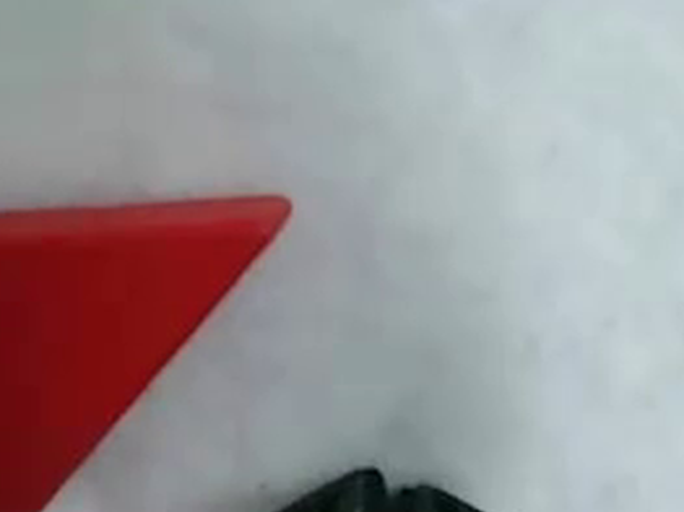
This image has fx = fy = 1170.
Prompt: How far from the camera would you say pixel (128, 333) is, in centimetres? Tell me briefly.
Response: Pixel (128, 333) has a depth from the camera of 11.0 centimetres.

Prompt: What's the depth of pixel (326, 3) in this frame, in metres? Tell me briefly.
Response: In camera coordinates, pixel (326, 3) has a depth of 0.099 metres.

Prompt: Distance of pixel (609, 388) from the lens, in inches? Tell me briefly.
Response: Relative to the camera, pixel (609, 388) sits at a depth of 4.2 inches.

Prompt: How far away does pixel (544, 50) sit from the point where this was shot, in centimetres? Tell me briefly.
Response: Measured from the camera, pixel (544, 50) is 9.8 centimetres away.

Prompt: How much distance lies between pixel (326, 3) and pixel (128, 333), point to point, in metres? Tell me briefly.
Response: Pixel (326, 3) and pixel (128, 333) are 0.035 metres apart.

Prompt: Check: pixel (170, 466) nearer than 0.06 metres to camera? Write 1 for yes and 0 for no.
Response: 0

